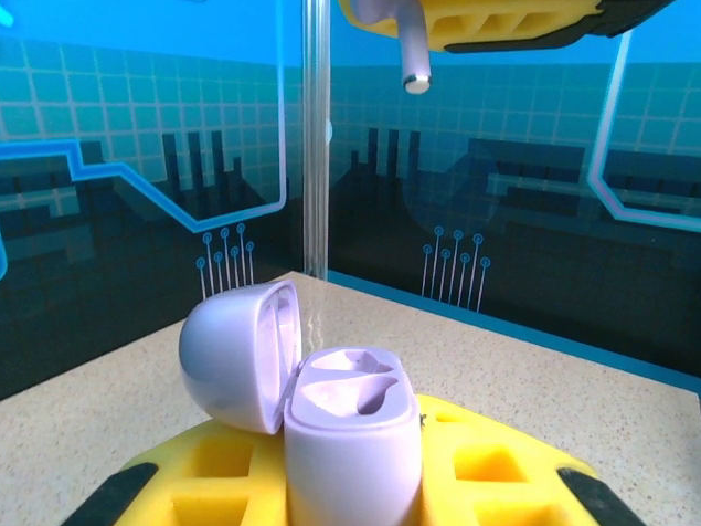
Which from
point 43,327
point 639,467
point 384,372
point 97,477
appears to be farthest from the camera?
point 43,327

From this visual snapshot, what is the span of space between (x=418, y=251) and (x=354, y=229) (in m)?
0.15

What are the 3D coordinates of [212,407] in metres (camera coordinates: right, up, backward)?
(-0.020, -0.021, -0.063)

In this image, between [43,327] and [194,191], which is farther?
[194,191]

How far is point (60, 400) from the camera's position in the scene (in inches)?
20.21

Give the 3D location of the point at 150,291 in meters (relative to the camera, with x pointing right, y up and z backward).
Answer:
(-0.305, -0.043, -0.652)

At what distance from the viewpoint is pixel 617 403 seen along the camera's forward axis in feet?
1.75

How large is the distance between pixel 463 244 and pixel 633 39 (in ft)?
1.22

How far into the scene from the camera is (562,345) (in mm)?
682

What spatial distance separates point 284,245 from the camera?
2.899ft

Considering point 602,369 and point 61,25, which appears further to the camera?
point 602,369

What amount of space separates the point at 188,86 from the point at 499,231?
539 mm

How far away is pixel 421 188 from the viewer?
779 millimetres

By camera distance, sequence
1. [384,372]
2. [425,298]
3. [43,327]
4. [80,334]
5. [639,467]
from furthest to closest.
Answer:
[425,298]
[80,334]
[43,327]
[639,467]
[384,372]

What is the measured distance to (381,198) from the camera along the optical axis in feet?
2.73

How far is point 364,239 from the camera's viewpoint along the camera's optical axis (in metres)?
0.88

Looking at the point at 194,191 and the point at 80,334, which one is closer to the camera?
the point at 80,334

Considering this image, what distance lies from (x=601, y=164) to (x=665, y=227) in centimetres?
12.0

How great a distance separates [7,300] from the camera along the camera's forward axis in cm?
49.9

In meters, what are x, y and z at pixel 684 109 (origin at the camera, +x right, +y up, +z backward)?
(0.424, 0.194, -0.540)

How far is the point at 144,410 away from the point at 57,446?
0.09 metres

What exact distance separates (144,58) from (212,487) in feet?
2.13

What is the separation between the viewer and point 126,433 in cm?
46.7
